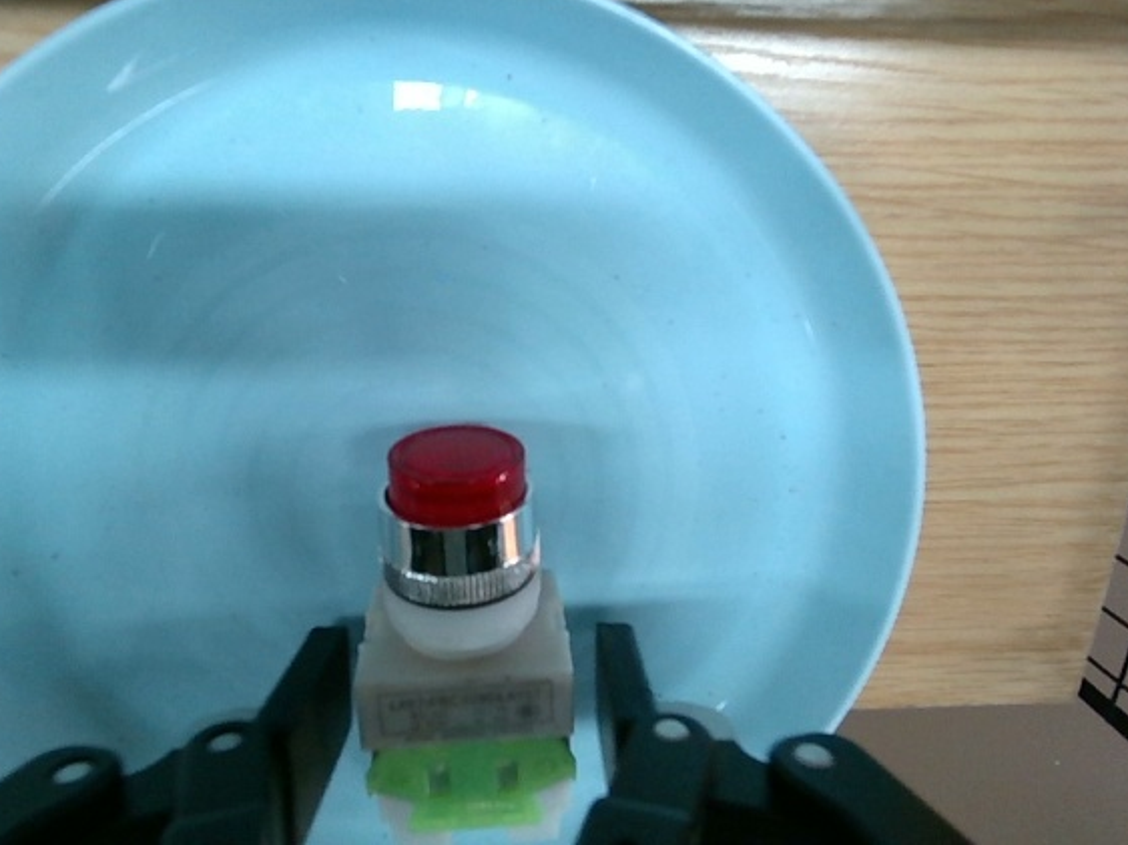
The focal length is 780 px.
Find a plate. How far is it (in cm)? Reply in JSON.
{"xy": [304, 207], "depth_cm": 13.7}
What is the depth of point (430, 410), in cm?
14.9
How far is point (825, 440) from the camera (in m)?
0.150
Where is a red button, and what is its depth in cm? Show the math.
Pixel: (456, 474)
Edges: (390, 476), (524, 476)
Size in pixels = 524 - 390 = 134 px
Physical size ≈ 2.3 cm
Depth = focal length * physical size / size in pixels = 780 * 2.3 / 134 = 13.4 cm
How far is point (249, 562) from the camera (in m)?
0.154
